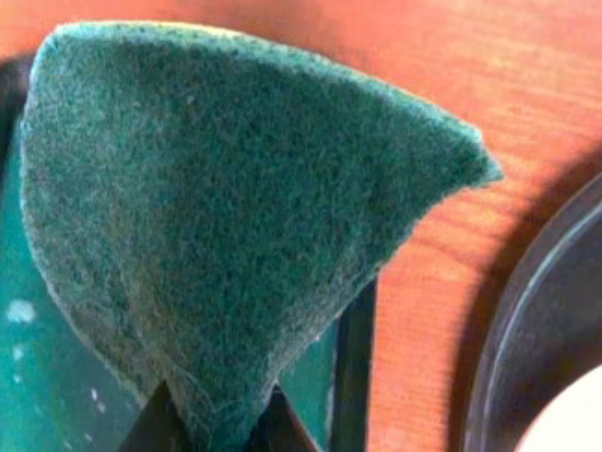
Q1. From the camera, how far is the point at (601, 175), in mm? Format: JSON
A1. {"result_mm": 314}

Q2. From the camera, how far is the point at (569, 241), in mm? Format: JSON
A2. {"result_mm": 317}

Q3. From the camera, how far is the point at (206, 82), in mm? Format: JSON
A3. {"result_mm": 75}

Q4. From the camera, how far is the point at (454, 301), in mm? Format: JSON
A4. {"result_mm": 311}

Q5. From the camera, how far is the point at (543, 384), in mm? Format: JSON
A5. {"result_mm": 303}

